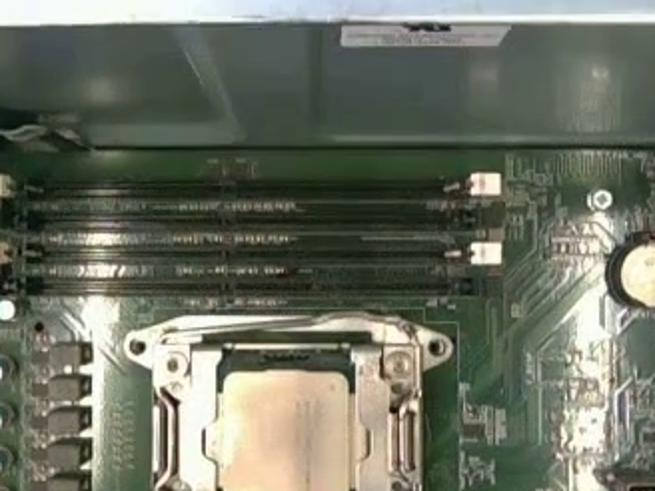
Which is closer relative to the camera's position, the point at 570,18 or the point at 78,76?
the point at 570,18

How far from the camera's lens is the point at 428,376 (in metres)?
0.255

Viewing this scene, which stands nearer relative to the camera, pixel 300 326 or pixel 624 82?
pixel 624 82

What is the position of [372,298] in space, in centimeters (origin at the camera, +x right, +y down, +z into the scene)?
(1.4, 1.7, 25.4)

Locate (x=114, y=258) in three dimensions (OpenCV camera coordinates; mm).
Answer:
(-69, 4, 252)

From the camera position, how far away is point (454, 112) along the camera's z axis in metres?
0.210

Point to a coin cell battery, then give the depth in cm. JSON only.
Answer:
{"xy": [640, 270], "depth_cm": 25.2}

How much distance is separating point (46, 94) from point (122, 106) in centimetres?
1.9

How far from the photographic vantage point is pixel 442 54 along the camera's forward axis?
158 mm

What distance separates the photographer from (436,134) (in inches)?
9.22

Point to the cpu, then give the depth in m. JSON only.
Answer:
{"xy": [280, 442], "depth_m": 0.245}

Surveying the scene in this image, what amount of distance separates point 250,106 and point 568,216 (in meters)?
0.115

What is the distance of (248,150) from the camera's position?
0.256 meters

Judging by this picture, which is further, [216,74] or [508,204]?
[508,204]

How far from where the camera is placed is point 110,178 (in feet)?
0.834

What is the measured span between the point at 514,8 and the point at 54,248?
0.186 metres

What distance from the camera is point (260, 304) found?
9.98 inches

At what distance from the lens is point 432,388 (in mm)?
255

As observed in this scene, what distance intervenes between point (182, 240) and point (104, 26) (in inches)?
5.92
